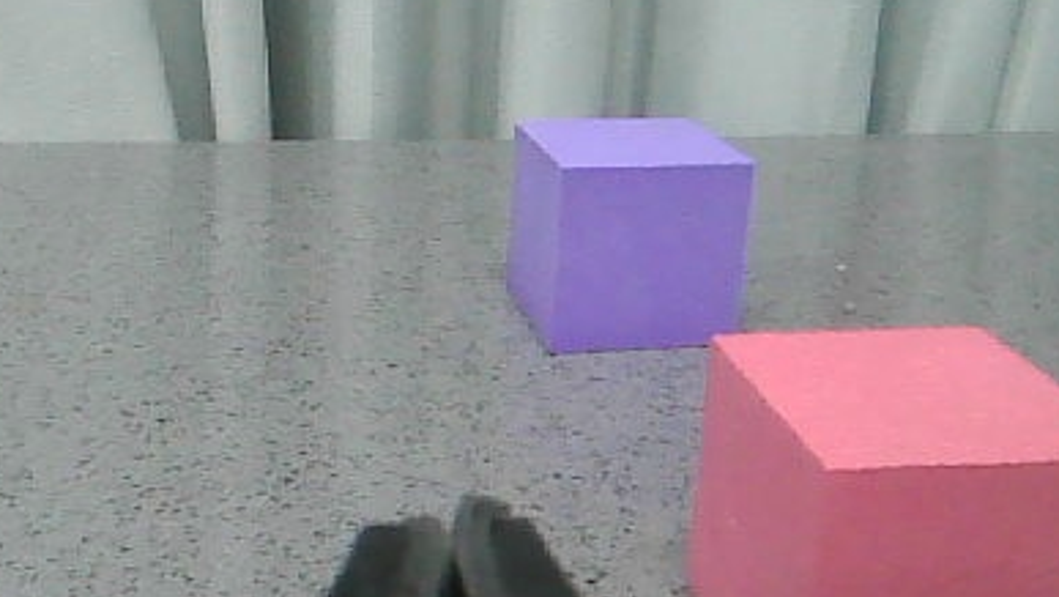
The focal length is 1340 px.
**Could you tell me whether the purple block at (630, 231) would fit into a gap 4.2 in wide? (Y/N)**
Y

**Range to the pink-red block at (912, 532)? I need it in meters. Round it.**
It's 0.23 m away.

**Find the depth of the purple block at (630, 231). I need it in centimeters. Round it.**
Close to 40 cm.

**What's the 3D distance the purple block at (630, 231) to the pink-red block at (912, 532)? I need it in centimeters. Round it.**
~18 cm

